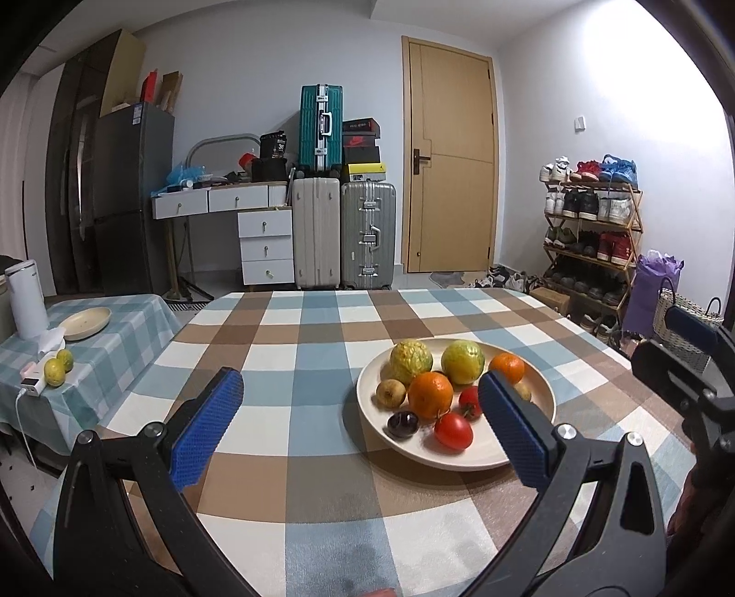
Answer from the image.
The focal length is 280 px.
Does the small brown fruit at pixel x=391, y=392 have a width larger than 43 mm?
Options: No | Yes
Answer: No
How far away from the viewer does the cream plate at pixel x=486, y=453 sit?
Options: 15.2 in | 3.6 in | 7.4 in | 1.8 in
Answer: 7.4 in
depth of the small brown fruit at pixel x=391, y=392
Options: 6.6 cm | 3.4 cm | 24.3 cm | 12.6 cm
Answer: 24.3 cm
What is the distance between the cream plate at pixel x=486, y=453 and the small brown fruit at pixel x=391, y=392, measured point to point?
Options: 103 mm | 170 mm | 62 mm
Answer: 103 mm
